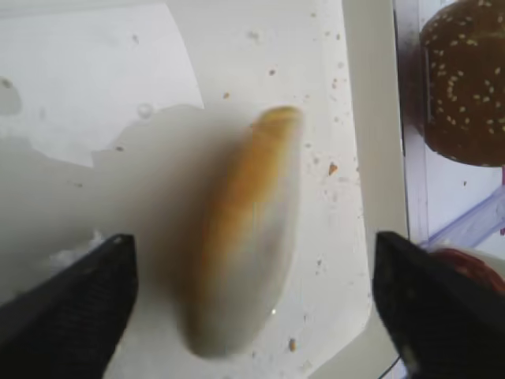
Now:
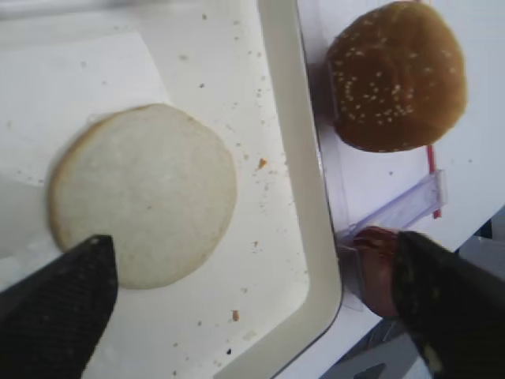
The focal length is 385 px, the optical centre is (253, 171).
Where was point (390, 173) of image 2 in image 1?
[464, 183]
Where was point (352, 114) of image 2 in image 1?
[450, 118]
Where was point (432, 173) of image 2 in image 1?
[503, 185]
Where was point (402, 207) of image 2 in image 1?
[472, 222]
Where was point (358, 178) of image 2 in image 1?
[431, 189]
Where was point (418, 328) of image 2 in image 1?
on the gripper
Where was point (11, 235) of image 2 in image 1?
[44, 251]
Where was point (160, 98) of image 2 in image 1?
[226, 86]
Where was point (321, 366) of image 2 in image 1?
out of view
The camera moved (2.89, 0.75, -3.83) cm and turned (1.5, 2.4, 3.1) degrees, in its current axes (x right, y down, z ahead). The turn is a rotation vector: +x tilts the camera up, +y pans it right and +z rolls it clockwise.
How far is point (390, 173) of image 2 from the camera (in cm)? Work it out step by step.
Match in image 1: (464, 183)
Lens distortion: small
Without the rotation = (464, 183) rotated by (-1.5, -2.4, -3.1) degrees = (444, 182)
Shift in x = 444 − 390 = 54 px
Pixels from centre = 444 − 253 = 191 px
Depth = (focal length × move right − pixels from centre × move ahead) / shift = (385 × 2.89 − 191 × (-3.83)) / 54 = (1112.65 − (-731.53)) / 54 = 1844.18 / 54 = 34.2 cm
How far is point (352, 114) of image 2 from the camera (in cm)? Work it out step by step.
Match in image 1: (450, 118)
Lens distortion: small
Without the rotation = (450, 118) rotated by (-1.5, -2.4, -3.1) degrees = (427, 119)
Shift in x = 427 − 352 = 75 px
Pixels from centre = 427 − 253 = 174 px
Depth = (focal length × move right − pixels from centre × move ahead) / shift = (385 × 2.89 − 174 × (-3.83)) / 75 = (1112.65 − (-666.42)) / 75 = 1779.07 / 75 = 23.7 cm
